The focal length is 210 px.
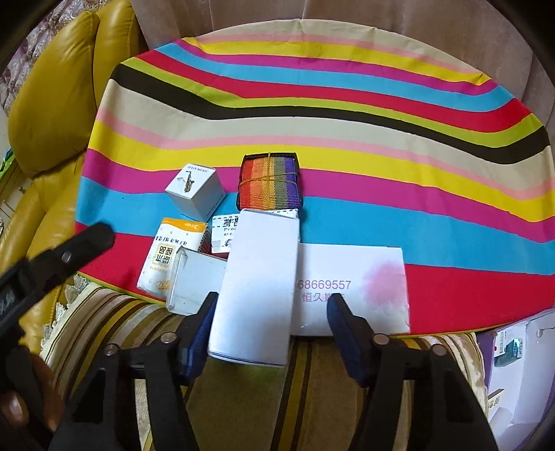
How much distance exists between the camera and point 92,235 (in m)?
0.092

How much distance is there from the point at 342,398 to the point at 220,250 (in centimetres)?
14.0

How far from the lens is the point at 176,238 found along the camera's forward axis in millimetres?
176

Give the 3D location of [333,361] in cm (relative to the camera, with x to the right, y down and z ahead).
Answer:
(3.9, 7.9, 11.9)

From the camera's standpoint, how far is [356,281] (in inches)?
5.32

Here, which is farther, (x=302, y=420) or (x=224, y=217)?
(x=224, y=217)

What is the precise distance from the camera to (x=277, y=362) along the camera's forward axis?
0.085 m

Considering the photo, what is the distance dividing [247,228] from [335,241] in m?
0.102

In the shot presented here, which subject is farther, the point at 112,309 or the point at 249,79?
the point at 249,79

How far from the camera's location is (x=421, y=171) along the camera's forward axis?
0.735ft

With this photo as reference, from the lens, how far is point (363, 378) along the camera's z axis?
60mm

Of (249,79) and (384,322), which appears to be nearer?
(384,322)

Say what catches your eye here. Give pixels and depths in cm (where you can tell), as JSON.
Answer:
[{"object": "flat printed box", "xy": [350, 288], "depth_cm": 13.3}, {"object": "striped cloth", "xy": [347, 146], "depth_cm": 25.4}, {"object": "rainbow strap", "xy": [269, 182], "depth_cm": 18.7}, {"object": "tall white box", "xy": [256, 288], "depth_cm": 10.1}, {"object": "yellow armchair", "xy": [52, 103]}]

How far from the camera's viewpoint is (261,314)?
9.5 cm

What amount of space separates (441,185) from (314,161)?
0.177 meters

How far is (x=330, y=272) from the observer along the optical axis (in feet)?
0.460

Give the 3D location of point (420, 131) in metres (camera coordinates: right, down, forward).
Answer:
(0.257, -0.189, 0.272)

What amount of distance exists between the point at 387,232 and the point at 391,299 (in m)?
0.085
